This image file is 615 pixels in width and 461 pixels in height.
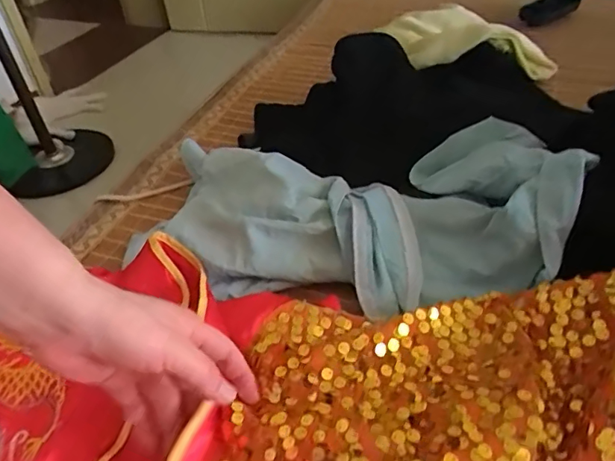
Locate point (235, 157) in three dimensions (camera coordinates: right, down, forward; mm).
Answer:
(-79, -81, 573)

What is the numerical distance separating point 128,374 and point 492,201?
335 mm

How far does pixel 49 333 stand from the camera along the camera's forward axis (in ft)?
0.98

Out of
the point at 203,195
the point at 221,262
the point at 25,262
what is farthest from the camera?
the point at 203,195

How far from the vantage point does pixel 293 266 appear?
483 millimetres

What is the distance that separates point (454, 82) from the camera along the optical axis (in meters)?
0.68

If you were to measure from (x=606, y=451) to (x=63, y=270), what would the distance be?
32.1 centimetres

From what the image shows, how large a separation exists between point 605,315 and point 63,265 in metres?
0.35

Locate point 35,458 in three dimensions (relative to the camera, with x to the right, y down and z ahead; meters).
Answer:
(-0.204, 0.171, 0.390)

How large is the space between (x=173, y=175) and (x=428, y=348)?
41.1cm

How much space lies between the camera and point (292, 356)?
0.38 metres

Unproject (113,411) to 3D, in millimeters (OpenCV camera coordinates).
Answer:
(-157, 147, 421)

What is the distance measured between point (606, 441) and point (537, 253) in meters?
0.16

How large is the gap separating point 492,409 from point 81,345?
0.25m

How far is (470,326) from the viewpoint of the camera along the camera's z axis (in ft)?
1.28

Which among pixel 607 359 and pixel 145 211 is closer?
pixel 607 359

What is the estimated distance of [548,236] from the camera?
412 millimetres

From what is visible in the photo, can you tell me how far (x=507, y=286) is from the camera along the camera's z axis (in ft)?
1.42

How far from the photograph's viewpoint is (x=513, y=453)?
292 millimetres

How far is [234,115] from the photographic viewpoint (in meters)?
0.76

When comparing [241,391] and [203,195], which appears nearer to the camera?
[241,391]

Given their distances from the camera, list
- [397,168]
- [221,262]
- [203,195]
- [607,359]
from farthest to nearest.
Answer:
[397,168]
[203,195]
[221,262]
[607,359]

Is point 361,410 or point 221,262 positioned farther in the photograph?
point 221,262
